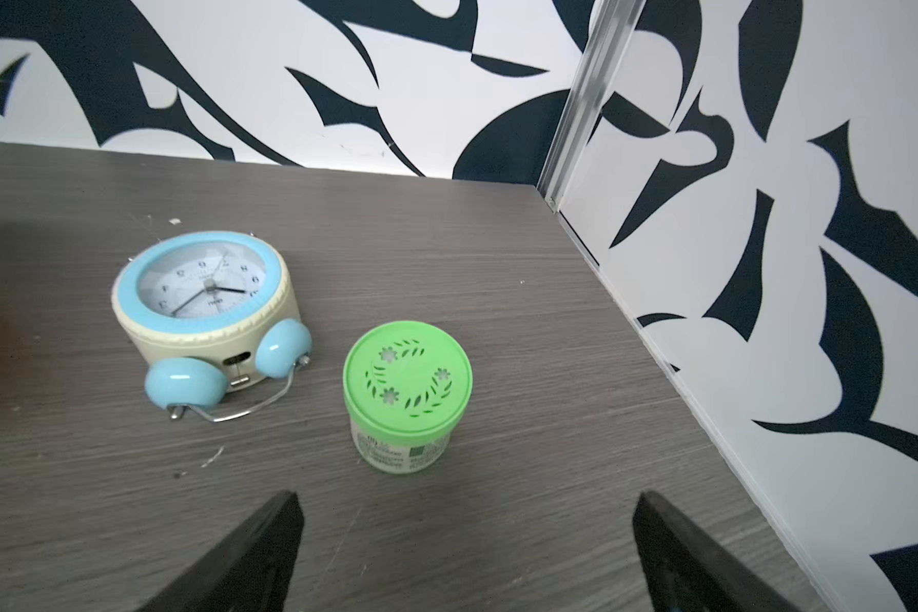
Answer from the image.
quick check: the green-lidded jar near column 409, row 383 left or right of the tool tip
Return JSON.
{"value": "left"}
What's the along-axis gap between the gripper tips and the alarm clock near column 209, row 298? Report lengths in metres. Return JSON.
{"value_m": 0.103}
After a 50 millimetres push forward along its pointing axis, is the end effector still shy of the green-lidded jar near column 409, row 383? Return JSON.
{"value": true}
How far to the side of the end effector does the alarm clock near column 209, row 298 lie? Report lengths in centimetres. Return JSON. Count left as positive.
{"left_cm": 14.6}
